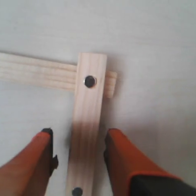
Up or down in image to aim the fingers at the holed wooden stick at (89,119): Up
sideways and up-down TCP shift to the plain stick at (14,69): 4.0 centimetres left / 4.1 centimetres up
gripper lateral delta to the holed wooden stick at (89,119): 0.5 centimetres right
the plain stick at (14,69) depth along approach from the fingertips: 1.6 centimetres
